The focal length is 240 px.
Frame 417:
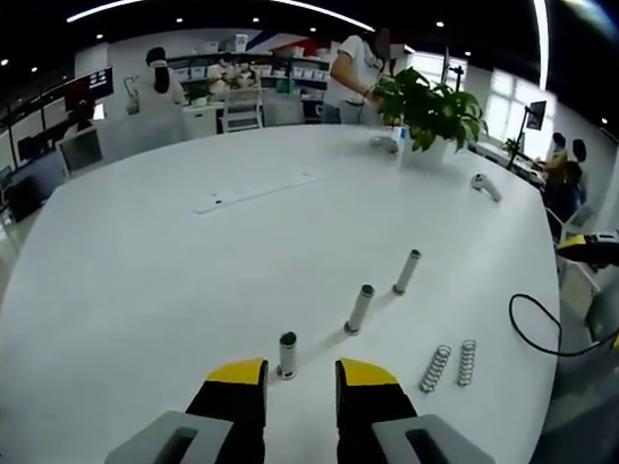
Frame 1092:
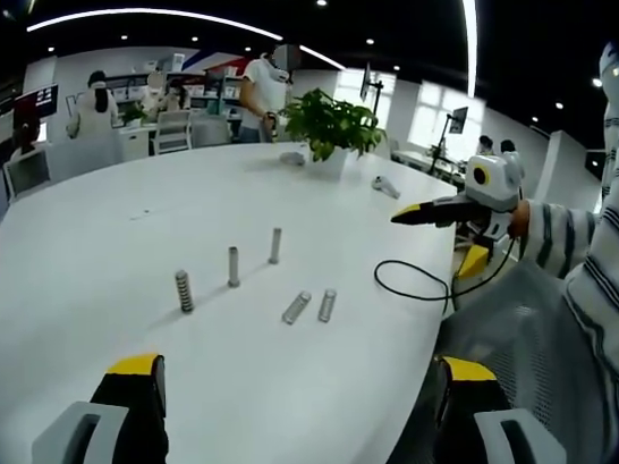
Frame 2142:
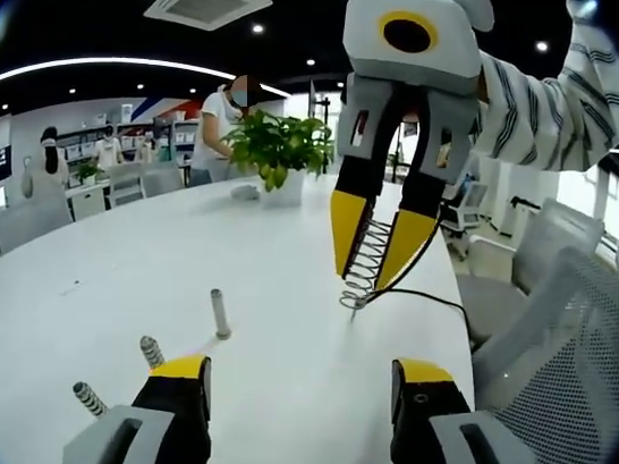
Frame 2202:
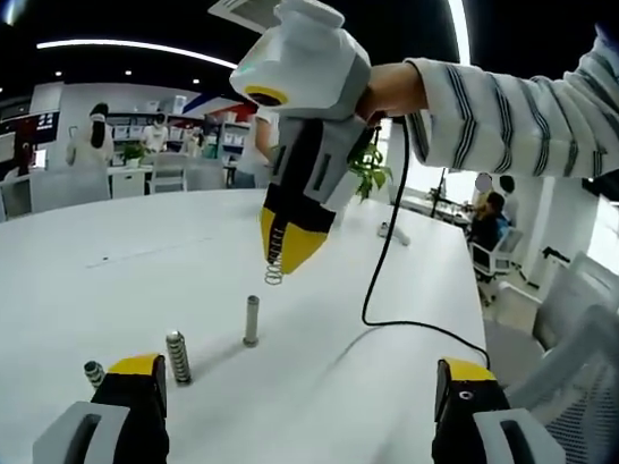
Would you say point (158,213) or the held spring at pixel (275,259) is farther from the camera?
Point (158,213)
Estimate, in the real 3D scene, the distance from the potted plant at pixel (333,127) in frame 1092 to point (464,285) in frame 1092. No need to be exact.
91 cm
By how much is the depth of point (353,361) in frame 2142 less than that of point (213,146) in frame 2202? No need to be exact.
380 cm
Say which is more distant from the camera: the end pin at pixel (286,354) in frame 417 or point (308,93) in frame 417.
Point (308,93) in frame 417
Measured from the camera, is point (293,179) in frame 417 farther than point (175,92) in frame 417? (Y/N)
N
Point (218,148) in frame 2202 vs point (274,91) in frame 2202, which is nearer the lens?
Point (274,91) in frame 2202
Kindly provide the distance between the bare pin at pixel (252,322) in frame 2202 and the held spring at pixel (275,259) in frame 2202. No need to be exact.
7 cm
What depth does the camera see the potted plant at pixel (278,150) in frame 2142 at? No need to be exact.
70 cm
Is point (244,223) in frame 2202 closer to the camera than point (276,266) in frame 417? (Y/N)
N
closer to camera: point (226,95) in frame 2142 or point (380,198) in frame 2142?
Point (380,198) in frame 2142
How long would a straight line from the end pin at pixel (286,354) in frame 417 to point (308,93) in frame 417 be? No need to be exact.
611 cm
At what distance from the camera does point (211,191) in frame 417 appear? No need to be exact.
45 cm
